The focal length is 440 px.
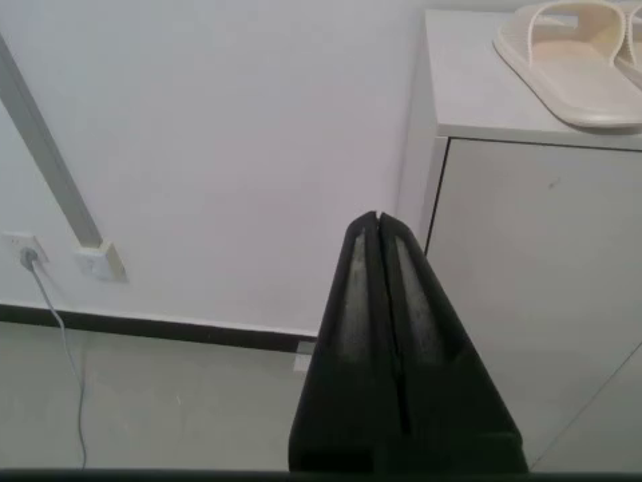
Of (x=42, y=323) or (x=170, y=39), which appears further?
(x=42, y=323)

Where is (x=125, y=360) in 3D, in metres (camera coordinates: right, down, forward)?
(-0.338, 0.207, 0.762)

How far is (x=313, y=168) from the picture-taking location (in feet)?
1.67

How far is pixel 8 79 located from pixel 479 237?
1.658 ft

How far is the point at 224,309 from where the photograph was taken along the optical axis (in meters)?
0.72

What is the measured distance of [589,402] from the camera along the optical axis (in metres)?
0.41

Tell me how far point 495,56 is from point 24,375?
0.86 metres

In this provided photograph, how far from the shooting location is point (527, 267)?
28.2 centimetres

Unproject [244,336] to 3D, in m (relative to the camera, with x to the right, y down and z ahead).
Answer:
(-0.132, 0.165, 0.756)

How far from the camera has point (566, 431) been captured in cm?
46.5

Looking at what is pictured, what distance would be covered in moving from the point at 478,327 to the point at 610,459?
0.36 metres

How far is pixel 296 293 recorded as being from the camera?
67.2 cm

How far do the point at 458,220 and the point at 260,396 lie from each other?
561 millimetres

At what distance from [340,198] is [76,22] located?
32.1cm

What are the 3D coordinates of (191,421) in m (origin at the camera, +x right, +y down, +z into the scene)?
(-0.206, 0.288, 0.698)

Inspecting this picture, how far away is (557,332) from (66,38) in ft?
1.73

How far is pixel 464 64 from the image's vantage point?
0.26 m

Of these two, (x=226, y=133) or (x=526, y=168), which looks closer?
(x=526, y=168)

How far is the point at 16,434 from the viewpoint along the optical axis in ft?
2.29

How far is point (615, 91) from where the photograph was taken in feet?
0.71

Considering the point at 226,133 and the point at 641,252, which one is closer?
the point at 641,252

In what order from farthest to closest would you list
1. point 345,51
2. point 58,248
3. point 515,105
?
point 58,248 > point 345,51 > point 515,105

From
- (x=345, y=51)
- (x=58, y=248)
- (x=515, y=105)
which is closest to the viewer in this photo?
(x=515, y=105)
